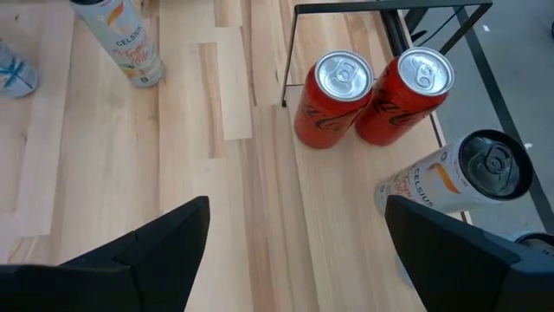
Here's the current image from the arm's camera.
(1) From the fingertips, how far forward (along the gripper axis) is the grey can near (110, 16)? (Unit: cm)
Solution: 24.2 centimetres
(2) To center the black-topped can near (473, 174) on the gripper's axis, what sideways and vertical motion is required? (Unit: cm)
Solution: 13.4 centimetres right, 2.7 centimetres down
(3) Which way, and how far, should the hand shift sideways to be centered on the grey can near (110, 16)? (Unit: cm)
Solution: 19.0 centimetres left
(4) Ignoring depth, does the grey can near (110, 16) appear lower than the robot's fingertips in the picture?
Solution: no
